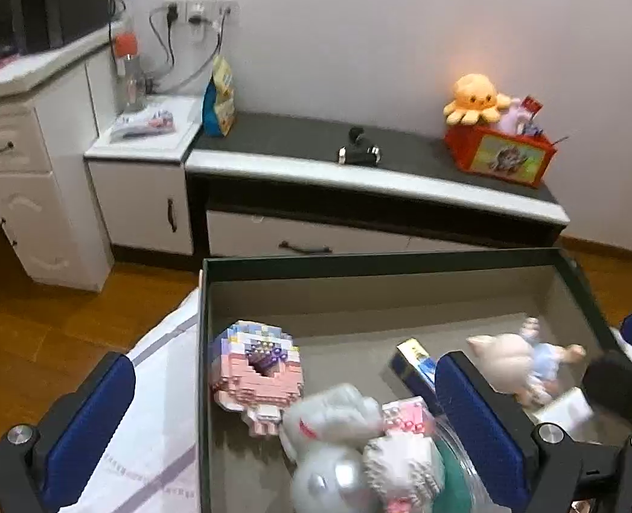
Based on this photo, what's the distance between the surface at column 341, row 259 and the surface at column 146, row 218?
Approx. 38 inches
How much distance separates the camera from the surface at column 560, row 143?
Approx. 47 inches
Please determine how far apart the surface at column 237, row 110 and the surface at column 41, row 399 are.
Approx. 44 inches
What distance separates the surface at column 341, row 259 from the camera?
Approx. 9 inches
What's the distance to the surface at column 334, row 490 from the camera position?
Approx. 5 inches
